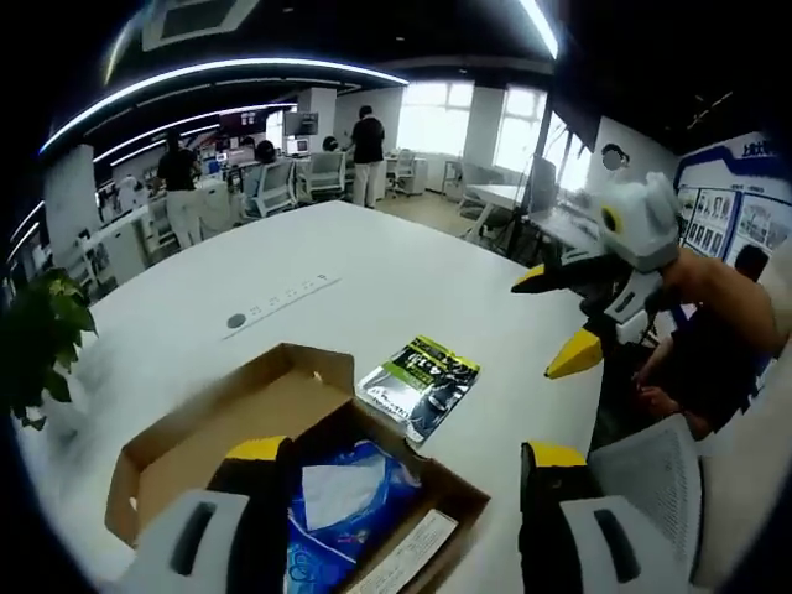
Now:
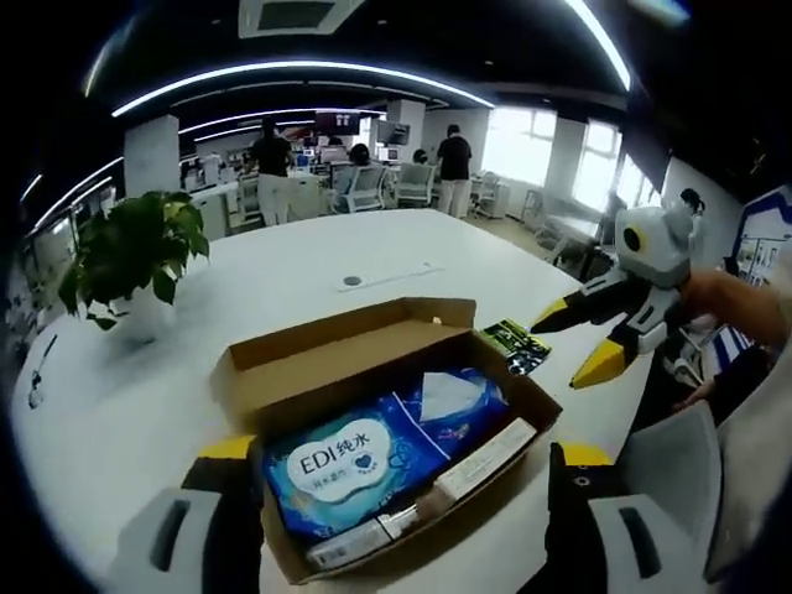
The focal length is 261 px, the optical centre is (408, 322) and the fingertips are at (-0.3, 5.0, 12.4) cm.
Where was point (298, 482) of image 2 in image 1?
out of view
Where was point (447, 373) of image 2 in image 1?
[330, 463]
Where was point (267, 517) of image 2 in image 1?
out of view
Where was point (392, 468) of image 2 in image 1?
[296, 581]
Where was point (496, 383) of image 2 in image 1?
[398, 459]
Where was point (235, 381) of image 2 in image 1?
[135, 487]
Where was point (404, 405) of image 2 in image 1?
[287, 509]
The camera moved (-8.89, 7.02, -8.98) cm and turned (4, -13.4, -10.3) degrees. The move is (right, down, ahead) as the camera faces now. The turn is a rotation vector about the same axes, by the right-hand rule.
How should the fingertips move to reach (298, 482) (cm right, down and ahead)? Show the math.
Same point in image 1: out of view, so can't triangulate
Depth ≈ 19.6 cm
Right of the camera ≈ -10.3 cm
Down from the camera ≈ 15.0 cm
From the fingertips = (right, down, depth) − fingertips = (-10.3, 15.0, 19.6) − (-0.3, 5.0, 12.4) = (-10.0, 10.0, 7.2) cm
Between the fingers? no
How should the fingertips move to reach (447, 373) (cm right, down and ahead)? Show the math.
Same point in image 1: (330, 463)
Lens distortion: too large to triangulate
Depth ≈ 30.7 cm
Right of the camera ≈ 4.7 cm
Down from the camera ≈ 6.1 cm
From the fingertips = (right, down, depth) − fingertips = (4.7, 6.1, 30.7) − (-0.3, 5.0, 12.4) = (5.0, 1.1, 18.3) cm
Between the fingers? no
